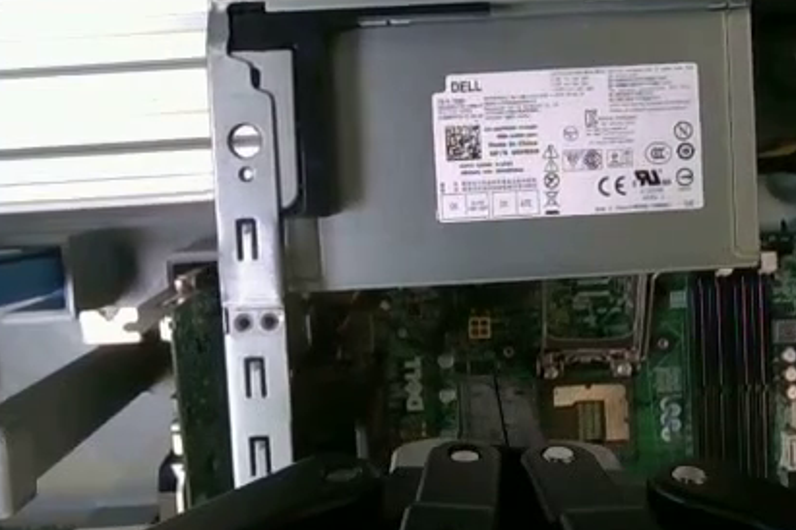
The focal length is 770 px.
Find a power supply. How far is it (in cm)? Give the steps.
Position in the image: (539, 157)
Edges: (336, 154), (752, 129)
Span in the image = √((752 - 336)² + (154 - 129)²) = 417 px
Actual span ≈ 12.1 cm
Distance from the camera = focal length × actual span / span in the image = 770 × 12.1 / 417 = 22.3 cm
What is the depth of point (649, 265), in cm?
22.4
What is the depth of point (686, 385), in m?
0.370
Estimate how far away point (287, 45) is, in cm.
20.8
